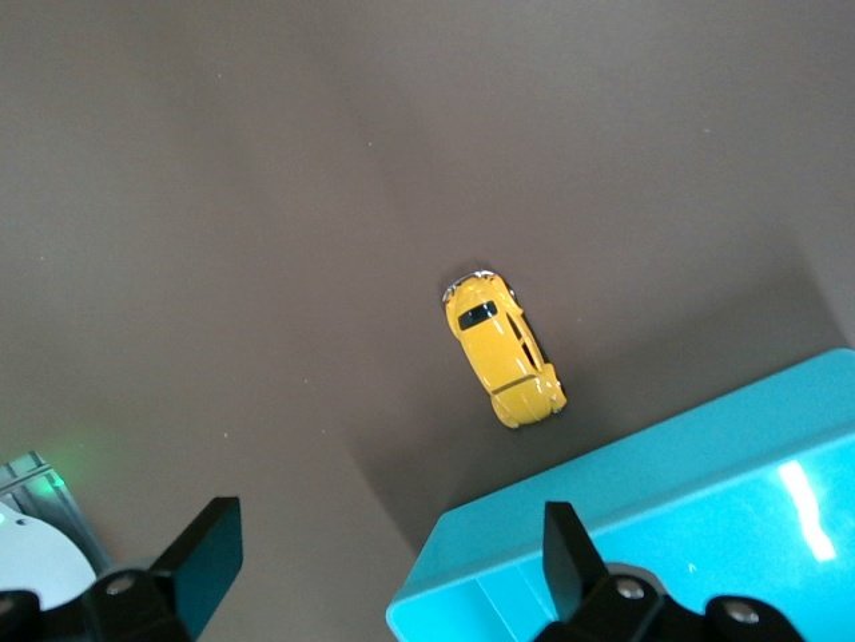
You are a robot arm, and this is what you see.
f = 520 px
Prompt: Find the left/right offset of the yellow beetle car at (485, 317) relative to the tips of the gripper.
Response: About 5 centimeters right.

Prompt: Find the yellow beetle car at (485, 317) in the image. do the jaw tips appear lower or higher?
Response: In the image, the jaw tips appear lower than the yellow beetle car at (485, 317).

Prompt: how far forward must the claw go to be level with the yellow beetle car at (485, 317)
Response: 17 centimeters in the pointing direction.

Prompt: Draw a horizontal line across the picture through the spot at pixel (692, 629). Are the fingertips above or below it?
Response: The fingertips appear above the spot at pixel (692, 629) in the picture.

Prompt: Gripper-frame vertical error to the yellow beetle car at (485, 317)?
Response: You'd move 4 centimeters up.

